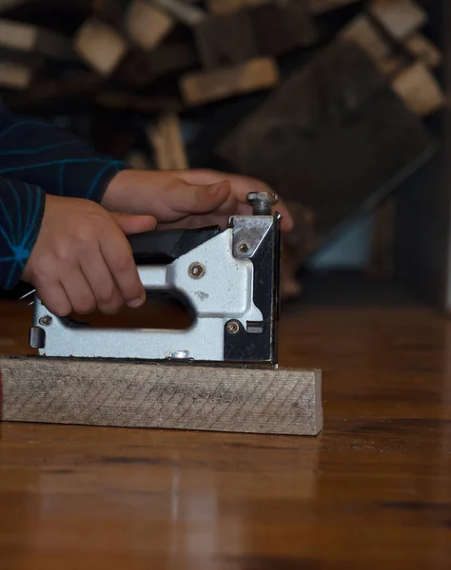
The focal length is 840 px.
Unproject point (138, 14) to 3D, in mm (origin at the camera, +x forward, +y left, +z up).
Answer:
(2953, 305, 947)

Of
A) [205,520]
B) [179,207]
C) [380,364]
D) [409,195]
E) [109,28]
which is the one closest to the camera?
[205,520]

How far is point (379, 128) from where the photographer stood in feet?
10.2

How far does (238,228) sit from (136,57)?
6.49 feet

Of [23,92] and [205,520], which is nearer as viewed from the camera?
[205,520]

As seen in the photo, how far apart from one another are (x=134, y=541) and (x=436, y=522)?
308mm

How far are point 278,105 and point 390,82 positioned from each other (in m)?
0.44

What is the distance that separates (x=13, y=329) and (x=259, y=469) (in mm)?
1554

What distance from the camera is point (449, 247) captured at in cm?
307

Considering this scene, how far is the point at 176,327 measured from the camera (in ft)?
8.15

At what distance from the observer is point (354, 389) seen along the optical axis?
5.25ft

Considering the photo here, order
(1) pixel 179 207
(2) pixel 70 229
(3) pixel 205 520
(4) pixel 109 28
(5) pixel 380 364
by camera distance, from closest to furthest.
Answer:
(3) pixel 205 520
(2) pixel 70 229
(1) pixel 179 207
(5) pixel 380 364
(4) pixel 109 28

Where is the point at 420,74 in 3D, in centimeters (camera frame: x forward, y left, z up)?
(315, -73, 79)

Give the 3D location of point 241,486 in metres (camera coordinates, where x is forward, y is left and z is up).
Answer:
(0.97, -0.02, -0.23)

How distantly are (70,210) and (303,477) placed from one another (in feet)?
1.61

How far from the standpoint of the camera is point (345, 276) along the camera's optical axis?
455cm

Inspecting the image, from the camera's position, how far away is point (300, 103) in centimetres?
302

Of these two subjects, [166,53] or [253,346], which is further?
[166,53]

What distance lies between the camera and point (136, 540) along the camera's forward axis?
0.79 meters

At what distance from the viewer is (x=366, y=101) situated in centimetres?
307

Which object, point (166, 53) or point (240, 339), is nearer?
point (240, 339)

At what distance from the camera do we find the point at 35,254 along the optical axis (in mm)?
1181

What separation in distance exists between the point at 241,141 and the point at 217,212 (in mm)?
1613
